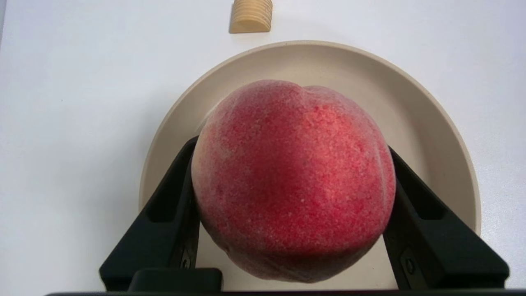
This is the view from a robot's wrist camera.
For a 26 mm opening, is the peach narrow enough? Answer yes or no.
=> no
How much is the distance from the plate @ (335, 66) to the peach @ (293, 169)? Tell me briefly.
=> Measured in 3D, the distance from the plate @ (335, 66) to the peach @ (293, 169) is 156 mm.
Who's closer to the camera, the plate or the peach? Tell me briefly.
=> Checking the plate against the peach, the one with less depth is the peach.
